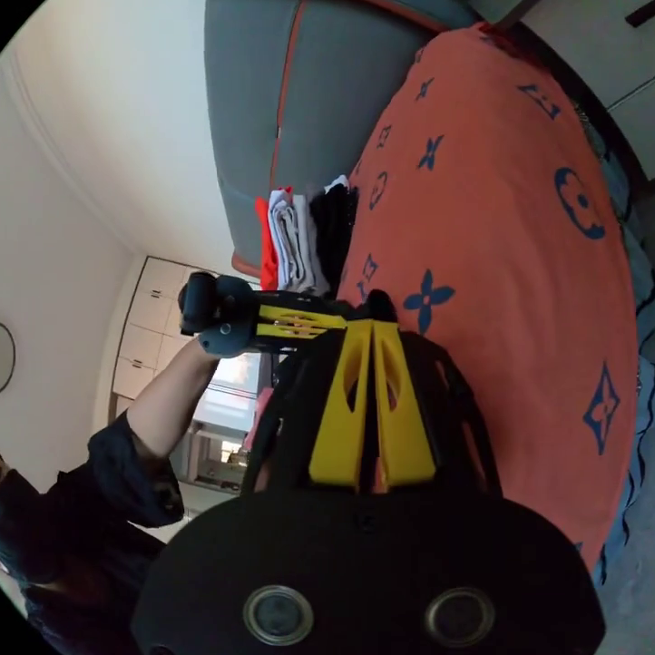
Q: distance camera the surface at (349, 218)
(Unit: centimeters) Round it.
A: It's 71 cm away.
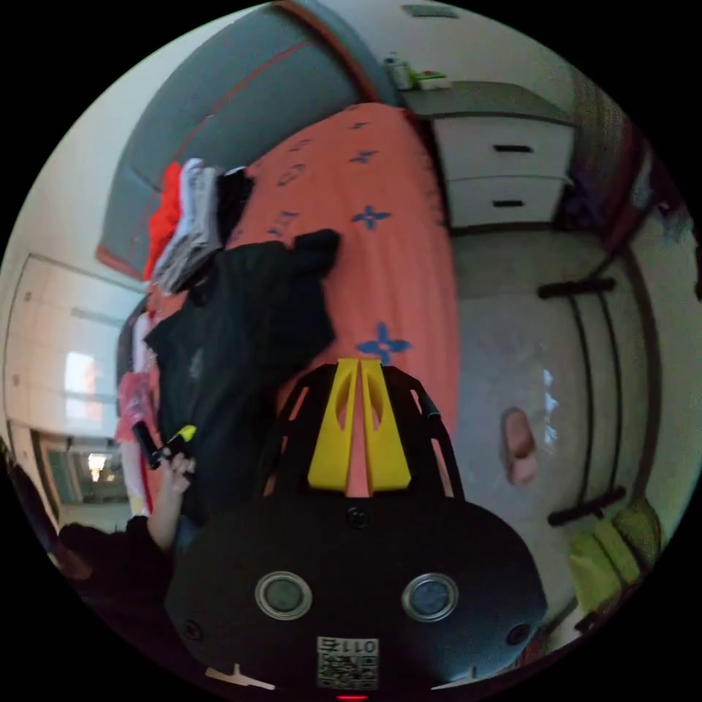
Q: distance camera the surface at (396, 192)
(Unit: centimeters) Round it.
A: It's 28 cm away.
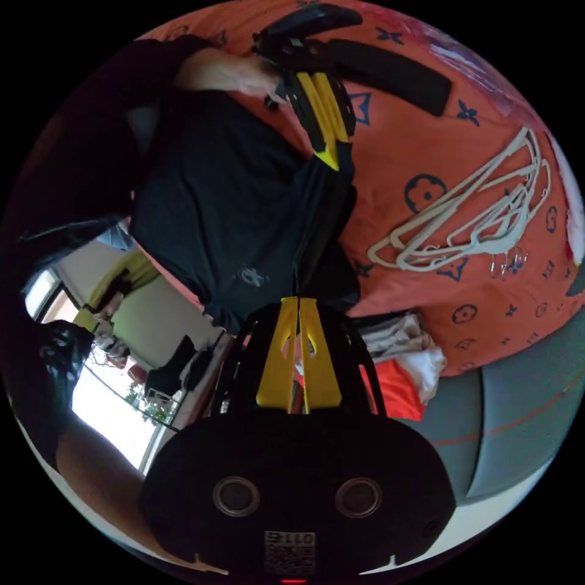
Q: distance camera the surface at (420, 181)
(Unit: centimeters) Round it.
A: It's 21 cm away.
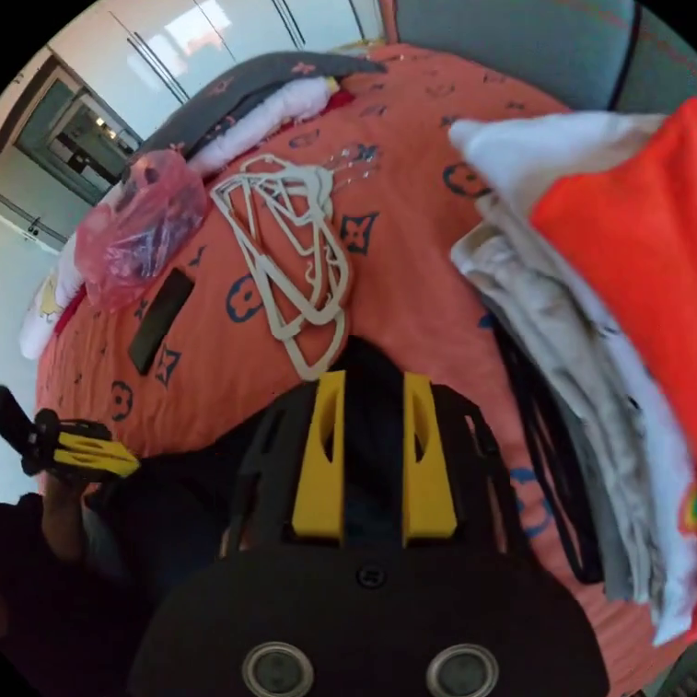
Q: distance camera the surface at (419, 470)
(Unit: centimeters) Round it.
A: It's 7 cm away.
